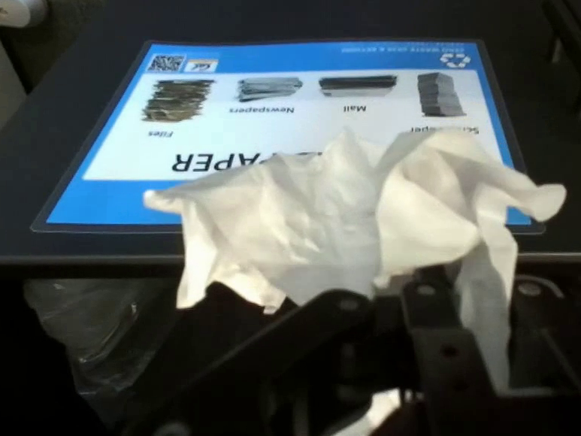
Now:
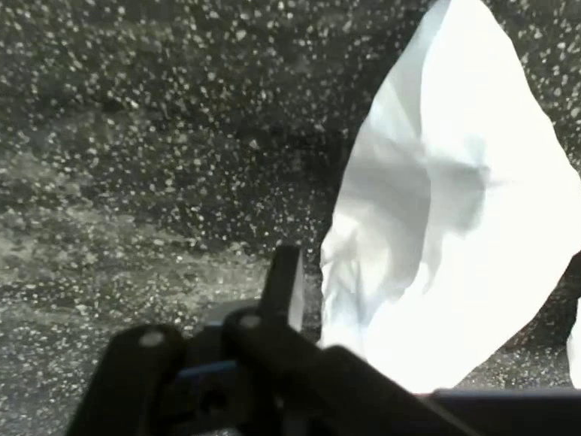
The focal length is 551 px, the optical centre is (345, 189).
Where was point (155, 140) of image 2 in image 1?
out of view
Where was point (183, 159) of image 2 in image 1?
out of view
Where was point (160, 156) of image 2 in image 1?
out of view
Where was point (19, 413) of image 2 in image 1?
out of view
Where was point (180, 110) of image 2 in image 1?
out of view
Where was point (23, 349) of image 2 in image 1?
out of view
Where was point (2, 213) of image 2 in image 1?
out of view
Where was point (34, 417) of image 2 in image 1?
out of view
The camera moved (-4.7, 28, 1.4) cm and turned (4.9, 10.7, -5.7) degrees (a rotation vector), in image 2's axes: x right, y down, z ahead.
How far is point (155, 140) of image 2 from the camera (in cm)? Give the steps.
Match in image 1: out of view, so can't triangulate
Depth by eye ~ 20.0 cm
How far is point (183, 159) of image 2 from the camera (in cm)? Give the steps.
Match in image 1: out of view, so can't triangulate
Depth by eye ~ 20.5 cm
